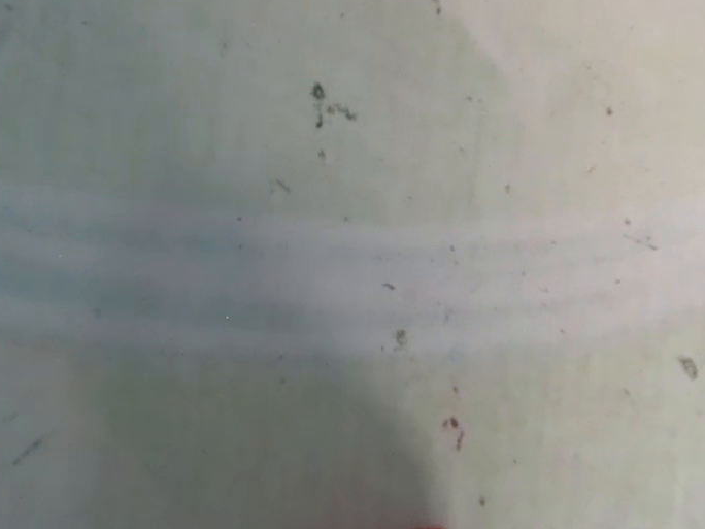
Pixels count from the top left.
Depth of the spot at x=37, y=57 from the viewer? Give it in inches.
3.6
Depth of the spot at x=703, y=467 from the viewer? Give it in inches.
4.5
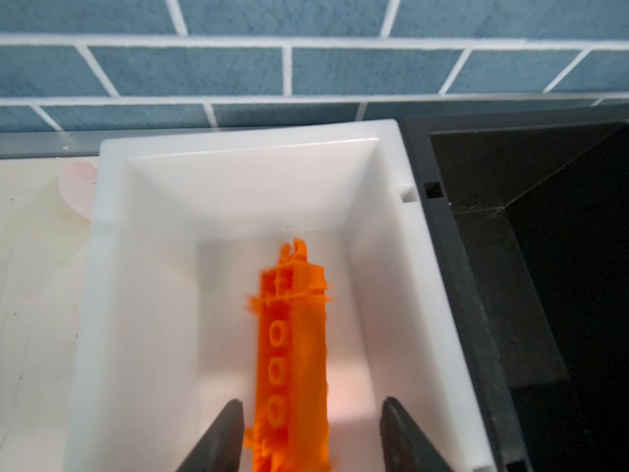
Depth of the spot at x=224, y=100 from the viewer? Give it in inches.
8.2
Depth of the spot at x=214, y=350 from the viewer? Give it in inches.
5.8
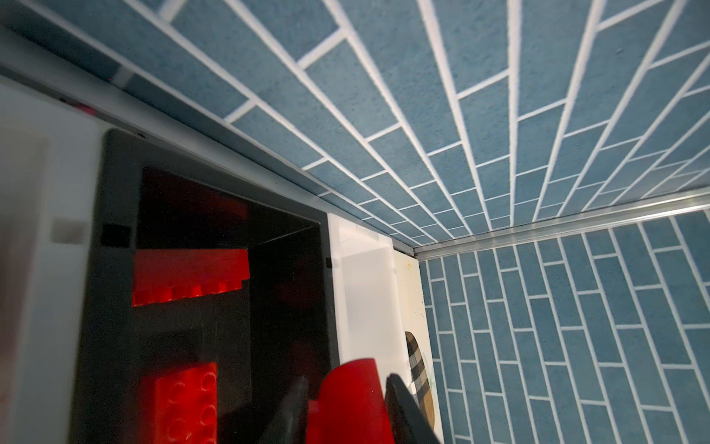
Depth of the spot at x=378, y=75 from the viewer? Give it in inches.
6.8
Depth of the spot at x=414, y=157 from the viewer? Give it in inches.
10.7
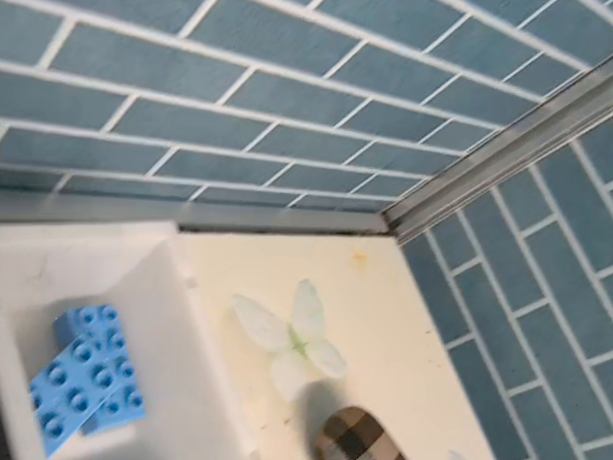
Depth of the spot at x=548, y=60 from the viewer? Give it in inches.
21.7
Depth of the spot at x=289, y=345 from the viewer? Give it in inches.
18.9
